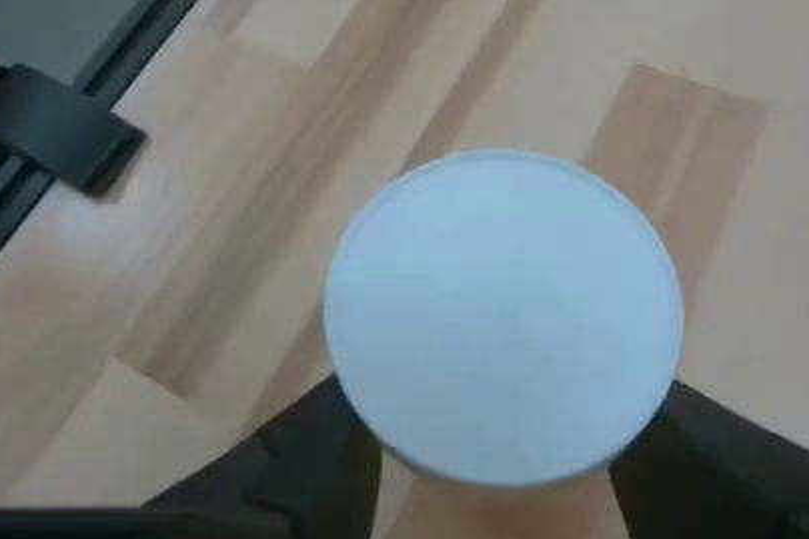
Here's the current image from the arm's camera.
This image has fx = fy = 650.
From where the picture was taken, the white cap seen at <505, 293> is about 7.7 cm away.
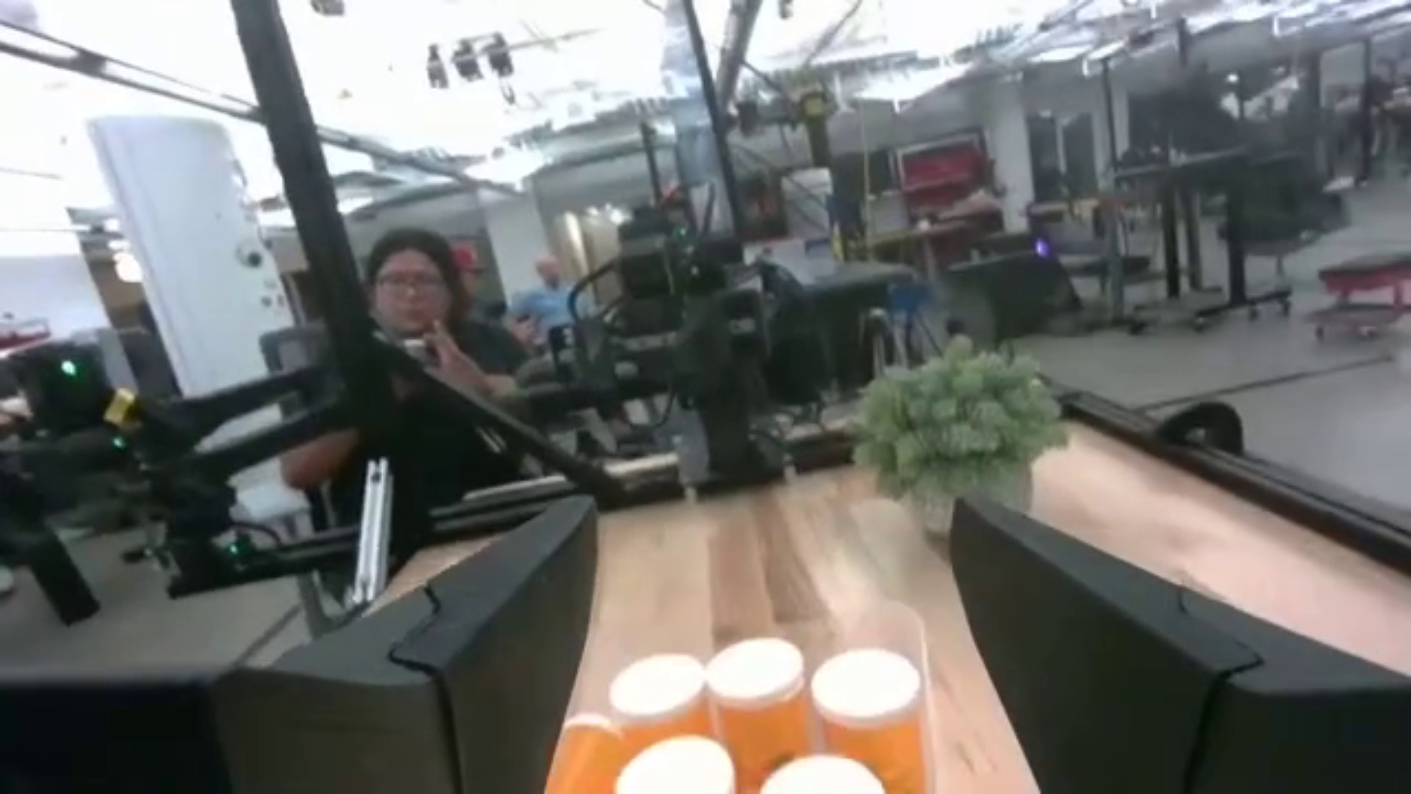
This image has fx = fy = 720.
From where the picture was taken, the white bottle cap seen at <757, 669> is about 32.7 cm away.
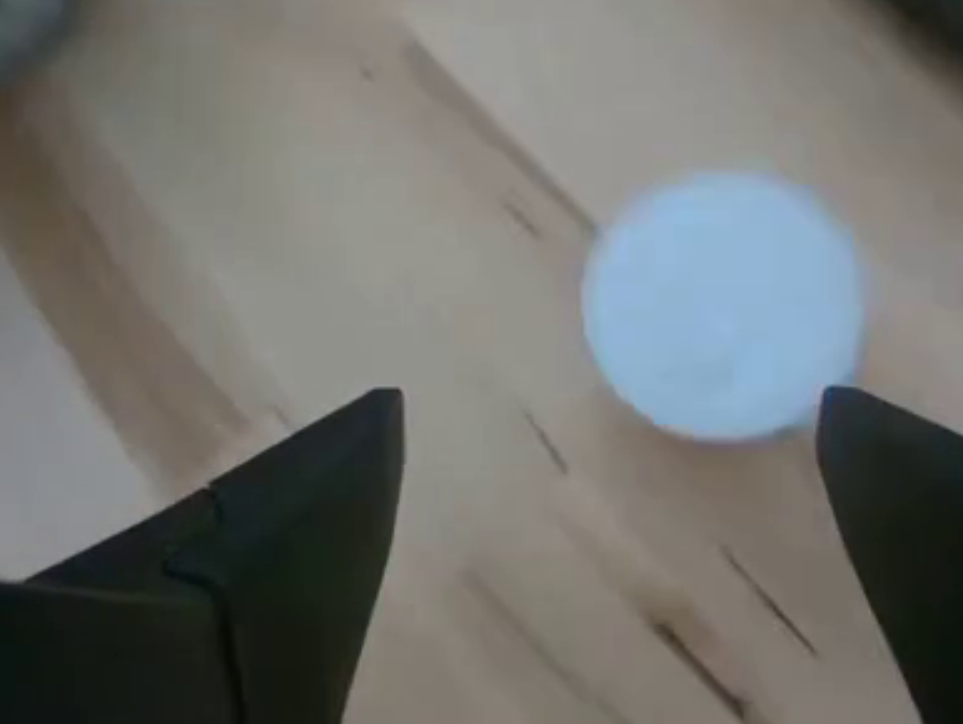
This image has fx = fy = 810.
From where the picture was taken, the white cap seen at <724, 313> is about 13.3 cm away.
